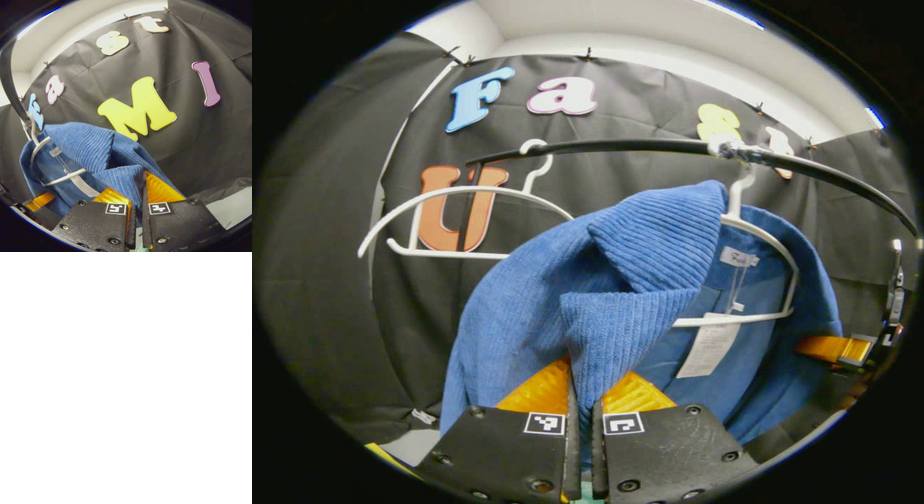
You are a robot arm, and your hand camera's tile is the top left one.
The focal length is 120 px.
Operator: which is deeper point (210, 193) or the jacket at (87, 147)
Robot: point (210, 193)
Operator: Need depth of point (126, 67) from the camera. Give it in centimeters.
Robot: 52.3cm
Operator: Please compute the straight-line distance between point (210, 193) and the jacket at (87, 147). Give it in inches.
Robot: 46.1in
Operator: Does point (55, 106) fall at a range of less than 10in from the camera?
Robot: no
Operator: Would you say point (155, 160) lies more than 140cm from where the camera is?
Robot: no
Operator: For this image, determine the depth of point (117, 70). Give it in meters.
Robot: 0.535m
